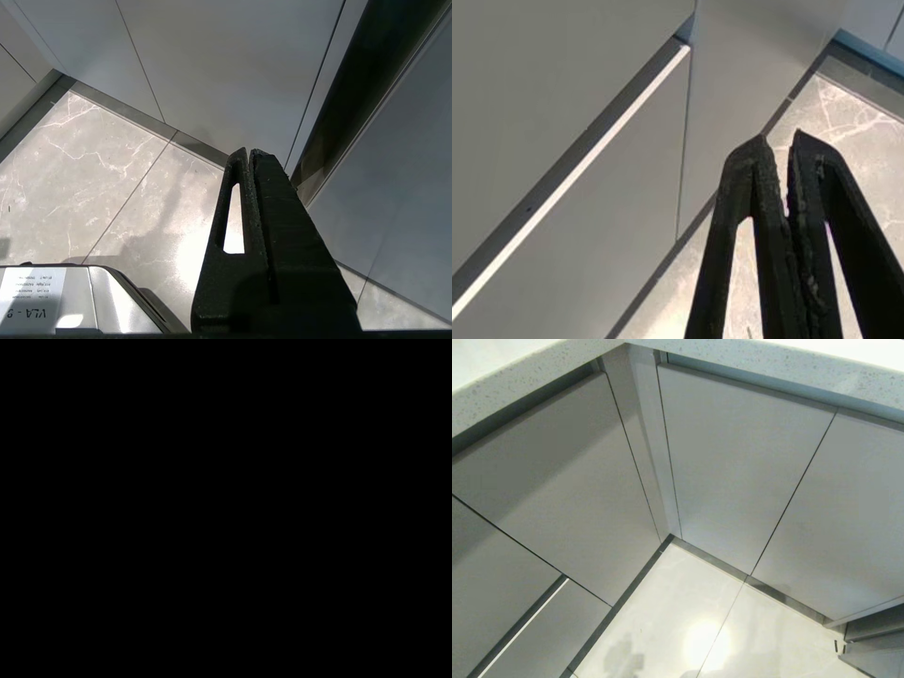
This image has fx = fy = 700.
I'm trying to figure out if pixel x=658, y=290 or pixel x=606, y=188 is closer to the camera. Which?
Pixel x=606, y=188.
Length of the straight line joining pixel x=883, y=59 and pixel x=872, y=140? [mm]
119 mm.
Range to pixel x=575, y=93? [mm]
334 mm.
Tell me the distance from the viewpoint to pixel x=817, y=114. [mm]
984 mm.
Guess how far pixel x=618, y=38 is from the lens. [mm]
341 mm.
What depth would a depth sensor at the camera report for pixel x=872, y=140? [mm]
965 mm.
